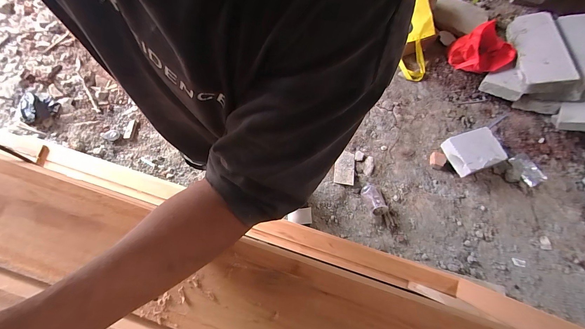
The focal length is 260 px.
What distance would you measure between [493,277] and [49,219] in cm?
154.3

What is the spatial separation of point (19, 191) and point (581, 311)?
1.932 meters

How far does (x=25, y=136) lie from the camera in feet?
4.029

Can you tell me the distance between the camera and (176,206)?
0.246 metres

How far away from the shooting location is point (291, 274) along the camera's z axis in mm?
296

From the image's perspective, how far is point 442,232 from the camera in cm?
126.7

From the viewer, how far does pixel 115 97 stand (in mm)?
1407

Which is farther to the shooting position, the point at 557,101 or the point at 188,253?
the point at 557,101

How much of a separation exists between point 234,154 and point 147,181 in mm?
1190

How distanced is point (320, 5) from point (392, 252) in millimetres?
1267

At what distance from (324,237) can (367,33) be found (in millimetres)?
1051

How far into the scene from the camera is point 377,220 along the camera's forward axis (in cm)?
126.0

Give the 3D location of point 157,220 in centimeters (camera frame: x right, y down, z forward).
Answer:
(-12.0, 5.0, 23.5)

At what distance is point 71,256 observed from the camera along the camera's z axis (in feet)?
0.982

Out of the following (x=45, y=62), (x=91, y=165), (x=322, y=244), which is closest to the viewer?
(x=322, y=244)

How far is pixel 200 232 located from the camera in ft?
0.769

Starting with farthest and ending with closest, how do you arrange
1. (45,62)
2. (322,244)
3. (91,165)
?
1. (45,62)
2. (91,165)
3. (322,244)

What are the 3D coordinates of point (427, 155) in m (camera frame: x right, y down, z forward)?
(0.730, -0.050, 1.428)

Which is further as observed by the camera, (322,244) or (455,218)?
(455,218)

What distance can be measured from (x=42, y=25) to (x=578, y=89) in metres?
2.942

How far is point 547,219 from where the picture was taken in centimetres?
135.2

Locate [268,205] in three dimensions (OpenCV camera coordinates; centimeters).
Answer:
(-2.4, 4.1, 26.2)

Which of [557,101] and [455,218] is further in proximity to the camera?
[557,101]
